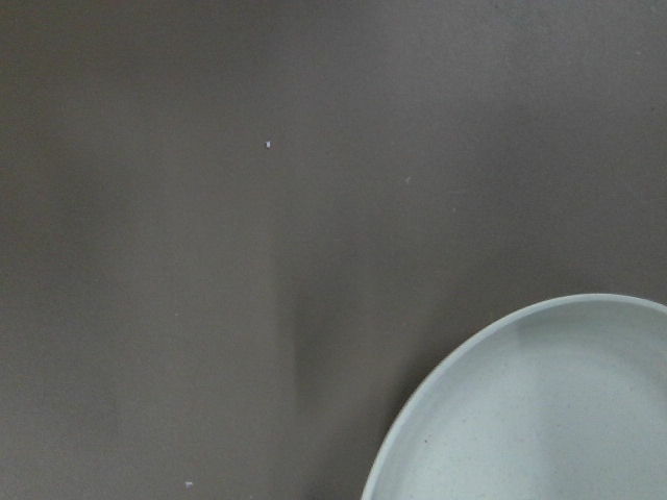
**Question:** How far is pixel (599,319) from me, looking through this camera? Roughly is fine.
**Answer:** 197 mm

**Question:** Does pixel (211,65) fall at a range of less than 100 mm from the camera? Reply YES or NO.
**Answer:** NO

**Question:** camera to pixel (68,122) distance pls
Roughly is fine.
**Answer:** 171 mm

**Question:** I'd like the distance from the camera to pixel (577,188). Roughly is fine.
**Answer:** 206 mm

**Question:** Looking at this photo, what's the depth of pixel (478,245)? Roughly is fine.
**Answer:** 196 mm

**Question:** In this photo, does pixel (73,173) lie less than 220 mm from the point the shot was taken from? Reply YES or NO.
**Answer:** YES

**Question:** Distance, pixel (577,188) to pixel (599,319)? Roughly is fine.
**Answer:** 55 mm

